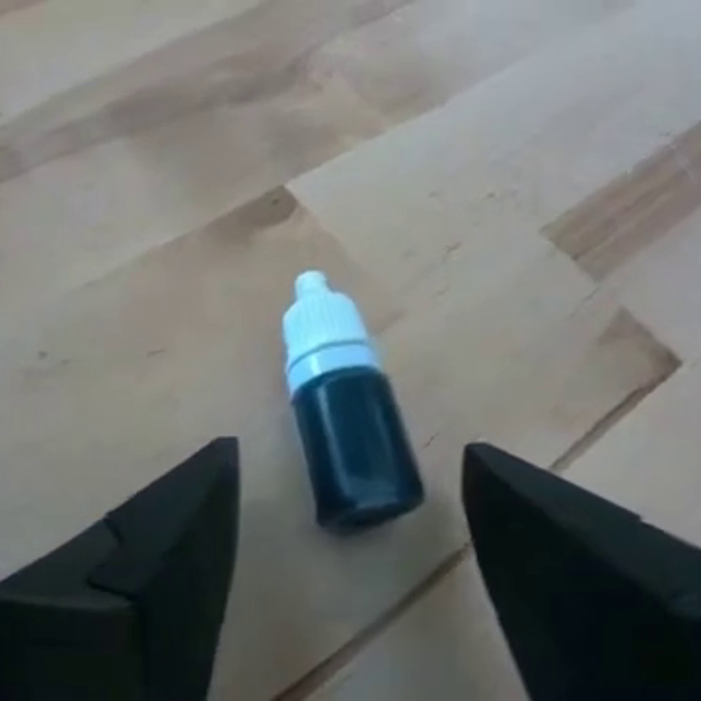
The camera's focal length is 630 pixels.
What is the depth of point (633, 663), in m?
0.062
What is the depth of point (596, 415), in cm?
12.8
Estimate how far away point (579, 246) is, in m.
0.148
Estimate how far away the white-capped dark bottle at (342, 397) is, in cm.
11.0
